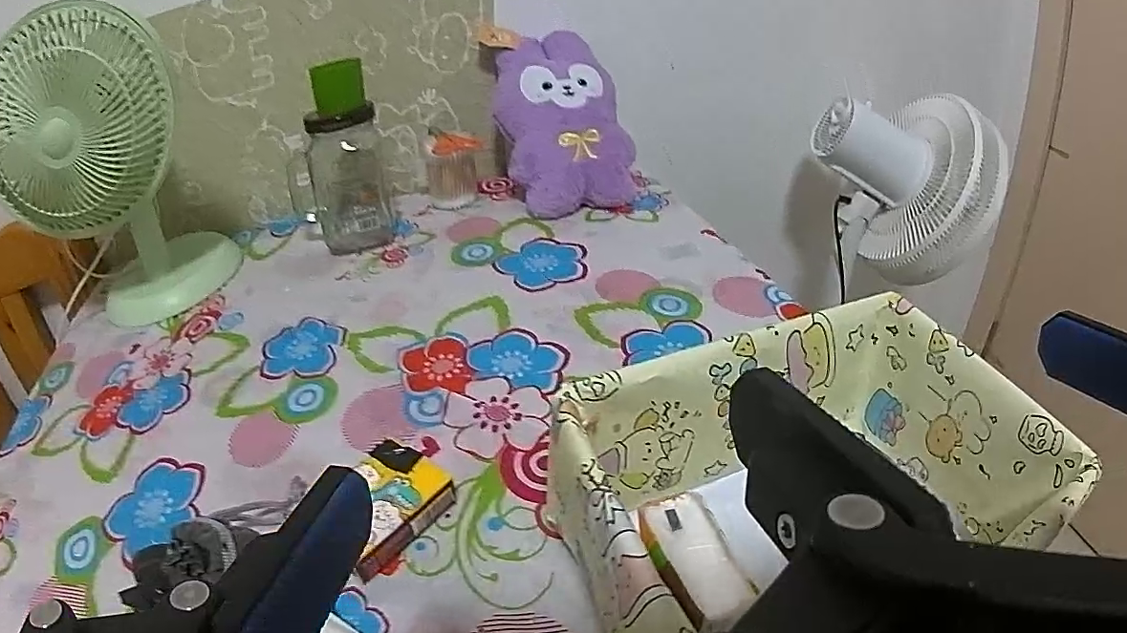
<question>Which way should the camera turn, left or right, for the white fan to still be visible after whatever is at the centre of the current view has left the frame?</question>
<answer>right</answer>
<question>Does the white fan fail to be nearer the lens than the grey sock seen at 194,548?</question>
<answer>yes</answer>
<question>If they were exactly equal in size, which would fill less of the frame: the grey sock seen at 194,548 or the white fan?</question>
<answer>the white fan</answer>
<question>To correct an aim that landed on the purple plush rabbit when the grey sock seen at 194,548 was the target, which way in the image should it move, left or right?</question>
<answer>left</answer>
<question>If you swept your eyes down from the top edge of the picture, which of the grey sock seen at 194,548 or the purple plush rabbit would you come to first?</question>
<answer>the purple plush rabbit</answer>
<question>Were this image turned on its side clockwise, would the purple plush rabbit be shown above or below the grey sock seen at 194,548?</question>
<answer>below</answer>
